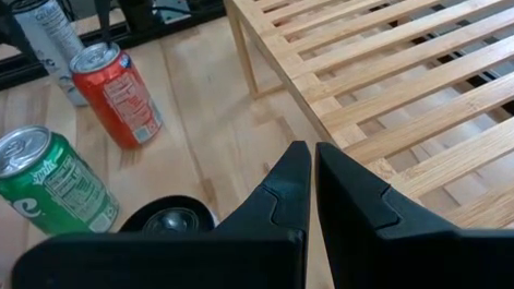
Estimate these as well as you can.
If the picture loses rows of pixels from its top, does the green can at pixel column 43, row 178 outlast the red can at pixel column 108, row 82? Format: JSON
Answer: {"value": "yes"}
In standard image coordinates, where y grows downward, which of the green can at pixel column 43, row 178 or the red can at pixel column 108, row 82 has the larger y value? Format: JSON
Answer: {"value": "the green can"}
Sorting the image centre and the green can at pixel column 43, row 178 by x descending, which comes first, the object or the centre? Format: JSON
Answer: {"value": "the centre"}
